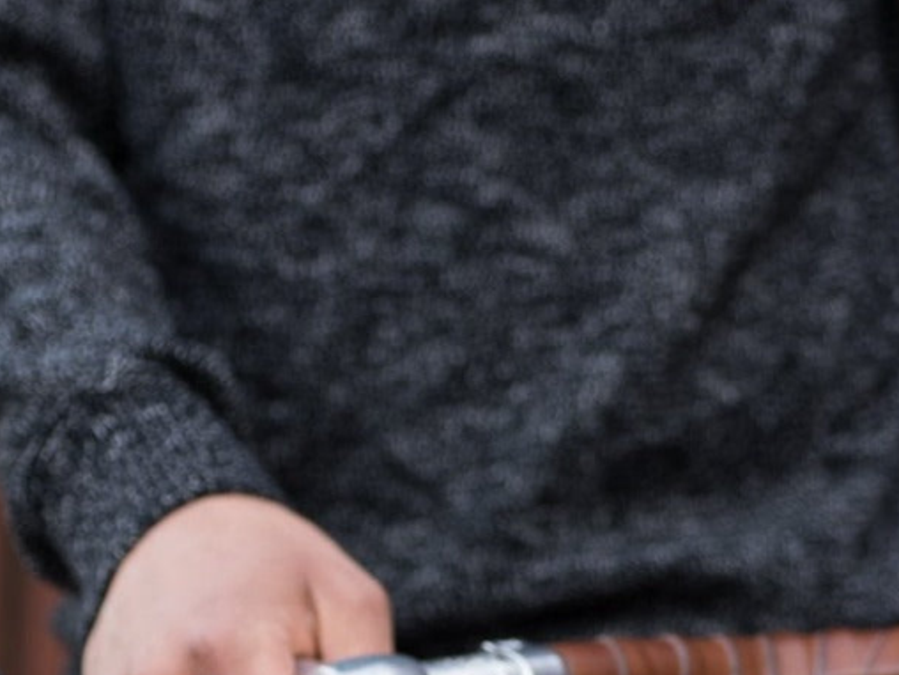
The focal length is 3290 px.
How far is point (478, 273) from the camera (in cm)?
128.2
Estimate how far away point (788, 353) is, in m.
1.326
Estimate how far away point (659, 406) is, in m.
1.298
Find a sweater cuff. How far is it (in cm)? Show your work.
Pixel: (122, 477)
Edges: (30, 562), (211, 399)
Apparent size = √((211 − 30)² + (562 − 399)²) = 244 px
True size ≈ 8.5 cm
Distance from the camera = focal length × true size ÷ apparent size = 3290 × 8.5 ÷ 244 = 114.6 cm
